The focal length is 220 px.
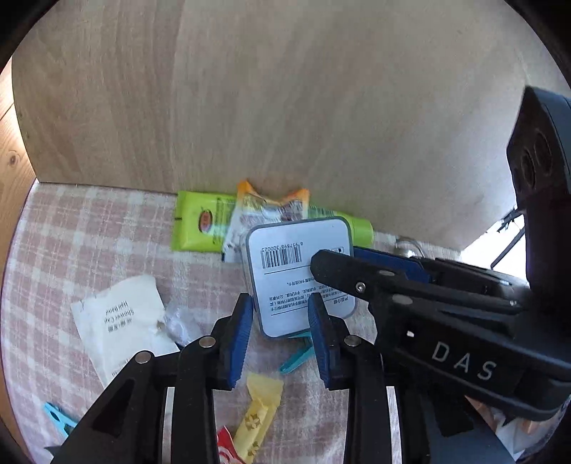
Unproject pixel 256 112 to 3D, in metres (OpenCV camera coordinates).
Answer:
(-0.013, -0.069, 0.101)

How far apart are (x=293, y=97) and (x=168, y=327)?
0.438 ft

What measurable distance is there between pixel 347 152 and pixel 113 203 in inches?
6.40

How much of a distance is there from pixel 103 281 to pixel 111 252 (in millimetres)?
19

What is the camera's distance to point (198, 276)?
0.124m

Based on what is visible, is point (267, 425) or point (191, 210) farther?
point (191, 210)

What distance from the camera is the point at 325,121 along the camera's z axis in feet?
0.349

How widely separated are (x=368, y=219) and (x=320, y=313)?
115 mm

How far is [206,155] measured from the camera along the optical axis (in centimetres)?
12.2

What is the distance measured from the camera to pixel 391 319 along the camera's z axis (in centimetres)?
6.5

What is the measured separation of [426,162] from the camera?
126 millimetres

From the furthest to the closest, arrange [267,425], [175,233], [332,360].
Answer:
1. [175,233]
2. [267,425]
3. [332,360]

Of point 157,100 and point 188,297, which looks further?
point 188,297

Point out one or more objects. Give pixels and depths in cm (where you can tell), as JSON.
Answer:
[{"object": "teal clothes peg", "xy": [298, 359], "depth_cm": 11.5}, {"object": "red wrapper", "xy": [224, 445]}, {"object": "yellow candy", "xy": [258, 414], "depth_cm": 9.9}, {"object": "torn white paper sachet", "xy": [118, 321], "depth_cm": 8.8}, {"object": "barcode label", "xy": [282, 257], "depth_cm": 10.8}, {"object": "orange snack wrapper", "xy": [271, 207], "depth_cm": 13.3}]

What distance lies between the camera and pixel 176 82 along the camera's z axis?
8.0 centimetres

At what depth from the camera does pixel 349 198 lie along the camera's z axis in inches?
6.25

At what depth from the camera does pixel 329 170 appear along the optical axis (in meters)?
0.136

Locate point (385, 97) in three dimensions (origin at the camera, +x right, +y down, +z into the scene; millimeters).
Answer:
(56, -79, 90)
